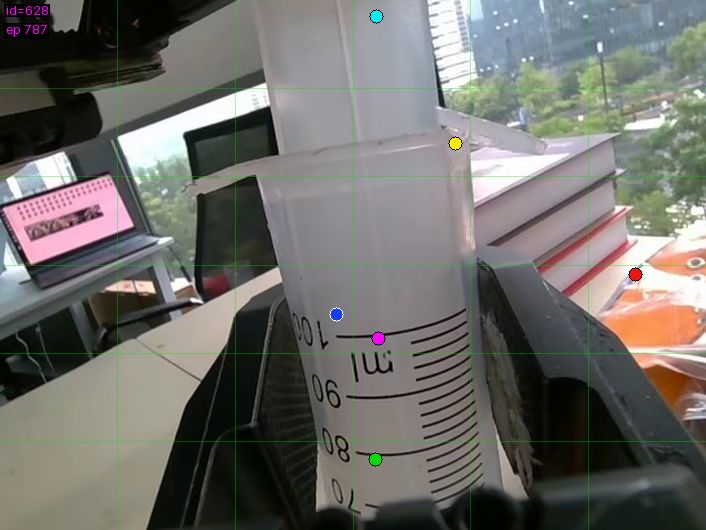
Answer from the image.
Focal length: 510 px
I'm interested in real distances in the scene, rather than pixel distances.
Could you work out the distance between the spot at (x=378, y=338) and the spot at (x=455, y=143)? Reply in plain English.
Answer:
The distance is about 3.3 centimetres.
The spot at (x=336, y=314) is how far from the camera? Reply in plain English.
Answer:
Around 8.2 centimetres.
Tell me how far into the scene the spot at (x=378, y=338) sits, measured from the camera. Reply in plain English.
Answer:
8.2 centimetres from the camera.
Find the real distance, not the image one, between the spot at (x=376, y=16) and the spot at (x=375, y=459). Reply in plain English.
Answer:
My estimate is 7.2 centimetres.
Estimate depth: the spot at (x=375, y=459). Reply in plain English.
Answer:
It's about 8.8 centimetres away.
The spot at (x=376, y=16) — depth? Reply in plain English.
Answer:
Close to 7.6 centimetres.
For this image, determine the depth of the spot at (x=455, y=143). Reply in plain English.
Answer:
7.9 centimetres.
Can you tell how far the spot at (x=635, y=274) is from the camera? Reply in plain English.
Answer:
31.8 centimetres.
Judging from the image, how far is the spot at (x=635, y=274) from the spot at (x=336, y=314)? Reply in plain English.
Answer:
It's about 29.5 centimetres.
